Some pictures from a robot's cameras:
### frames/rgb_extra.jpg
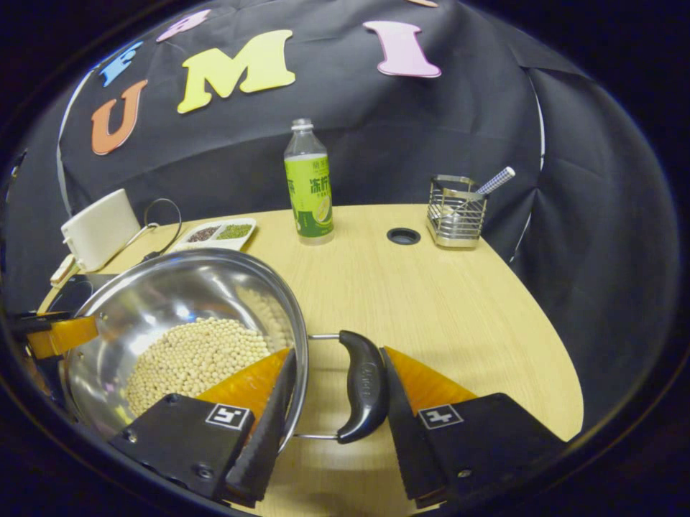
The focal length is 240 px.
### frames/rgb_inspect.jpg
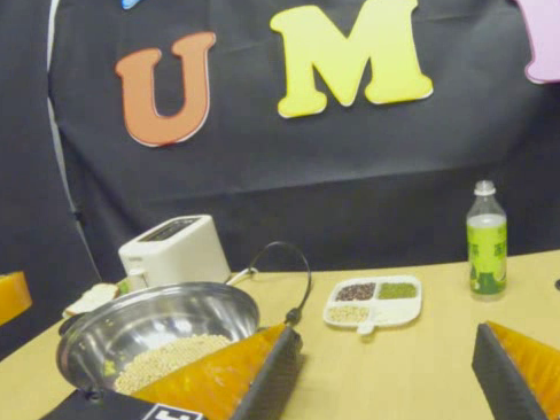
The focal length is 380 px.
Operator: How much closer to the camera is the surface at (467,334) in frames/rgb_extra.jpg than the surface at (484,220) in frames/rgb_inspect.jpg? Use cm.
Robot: 27.9 cm.
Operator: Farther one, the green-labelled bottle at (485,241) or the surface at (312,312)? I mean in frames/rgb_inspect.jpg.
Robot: The surface at (312,312).
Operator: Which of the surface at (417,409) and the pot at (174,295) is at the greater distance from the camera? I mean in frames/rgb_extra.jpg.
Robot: The pot at (174,295).
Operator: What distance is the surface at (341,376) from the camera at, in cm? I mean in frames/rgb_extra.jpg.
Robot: 16.9 cm.
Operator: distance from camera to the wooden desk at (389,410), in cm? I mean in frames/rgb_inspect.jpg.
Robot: 34.4 cm.
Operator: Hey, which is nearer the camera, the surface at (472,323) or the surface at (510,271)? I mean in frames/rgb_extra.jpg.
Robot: The surface at (472,323).
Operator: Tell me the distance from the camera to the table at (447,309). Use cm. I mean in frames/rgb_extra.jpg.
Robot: 22.6 cm.
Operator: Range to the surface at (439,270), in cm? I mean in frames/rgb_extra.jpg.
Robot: 28.6 cm.
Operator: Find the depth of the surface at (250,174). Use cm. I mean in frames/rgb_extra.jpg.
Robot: 54.5 cm.
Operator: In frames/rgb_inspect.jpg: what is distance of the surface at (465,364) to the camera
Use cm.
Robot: 38.2 cm.
